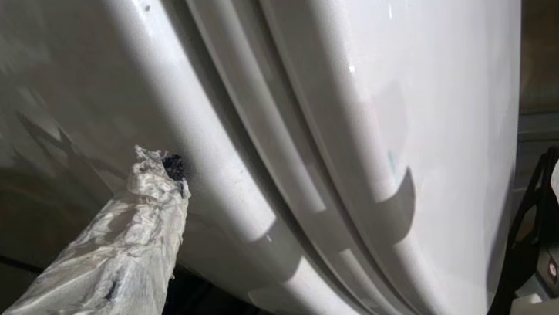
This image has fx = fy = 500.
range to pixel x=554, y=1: 1.462 m
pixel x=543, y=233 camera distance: 0.476 m
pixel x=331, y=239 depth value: 0.168 m
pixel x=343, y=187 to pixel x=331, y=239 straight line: 0.027 m
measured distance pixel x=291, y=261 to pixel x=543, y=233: 0.405 m
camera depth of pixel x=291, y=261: 0.169 m
